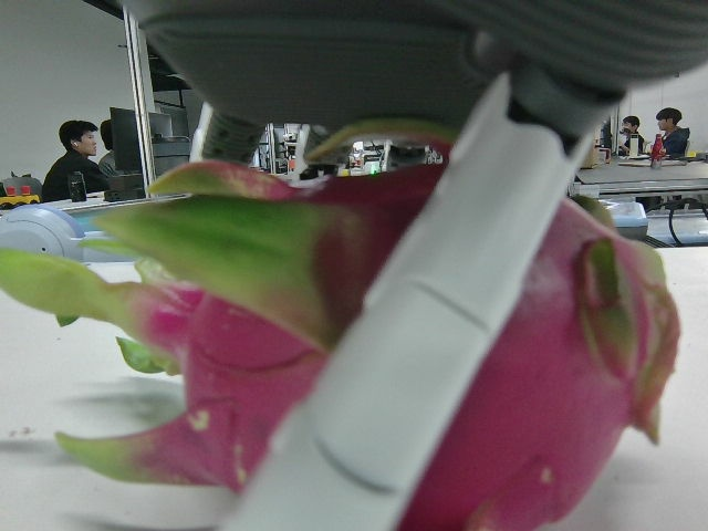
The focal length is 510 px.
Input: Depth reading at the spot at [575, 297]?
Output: 0.090 meters
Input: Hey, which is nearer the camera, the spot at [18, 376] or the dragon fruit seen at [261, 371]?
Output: the dragon fruit seen at [261, 371]
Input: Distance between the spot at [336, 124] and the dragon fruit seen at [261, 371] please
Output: 0.049 meters
